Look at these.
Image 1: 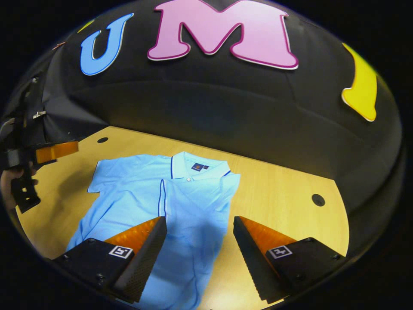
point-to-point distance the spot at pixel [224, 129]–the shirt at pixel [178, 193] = 24 cm
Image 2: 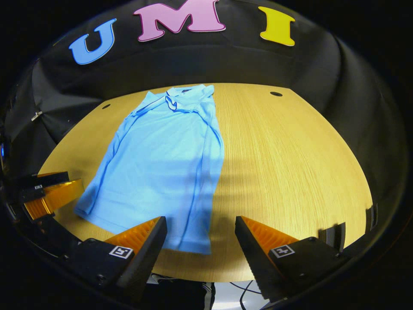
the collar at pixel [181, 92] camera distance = 50 cm
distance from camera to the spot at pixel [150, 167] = 23 cm
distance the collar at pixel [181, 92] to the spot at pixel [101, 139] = 36 cm
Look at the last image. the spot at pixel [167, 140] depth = 28 cm
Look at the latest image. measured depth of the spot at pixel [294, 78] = 49 cm
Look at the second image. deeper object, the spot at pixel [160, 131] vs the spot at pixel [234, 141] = the spot at pixel [160, 131]
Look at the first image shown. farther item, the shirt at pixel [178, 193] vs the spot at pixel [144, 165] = the spot at pixel [144, 165]
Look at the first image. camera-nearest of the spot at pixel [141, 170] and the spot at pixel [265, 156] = the spot at pixel [141, 170]
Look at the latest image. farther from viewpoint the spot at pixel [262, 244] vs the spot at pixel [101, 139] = the spot at pixel [101, 139]
